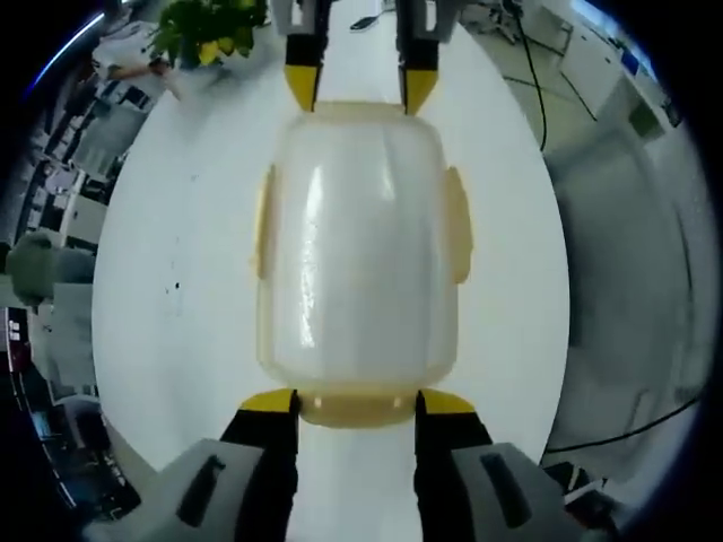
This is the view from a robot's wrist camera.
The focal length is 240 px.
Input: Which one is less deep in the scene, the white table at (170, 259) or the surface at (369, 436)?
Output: The surface at (369, 436)
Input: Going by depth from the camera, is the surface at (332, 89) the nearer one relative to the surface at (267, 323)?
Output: No
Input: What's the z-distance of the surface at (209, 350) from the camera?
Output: Approximately 0.294 meters
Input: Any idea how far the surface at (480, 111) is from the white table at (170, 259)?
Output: Approximately 0.588 meters
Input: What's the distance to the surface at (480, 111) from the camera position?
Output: Approximately 0.271 meters
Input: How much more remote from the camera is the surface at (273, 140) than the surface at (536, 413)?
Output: Approximately 0.117 meters
